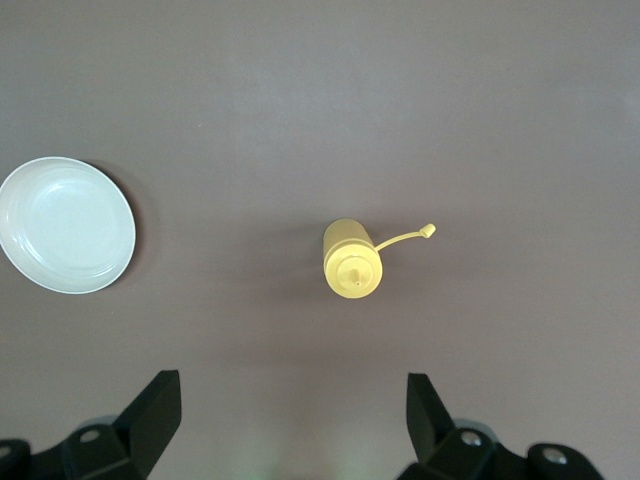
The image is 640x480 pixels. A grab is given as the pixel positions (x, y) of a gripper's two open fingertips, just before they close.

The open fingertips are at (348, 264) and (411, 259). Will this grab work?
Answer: No

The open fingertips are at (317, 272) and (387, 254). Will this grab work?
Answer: Yes

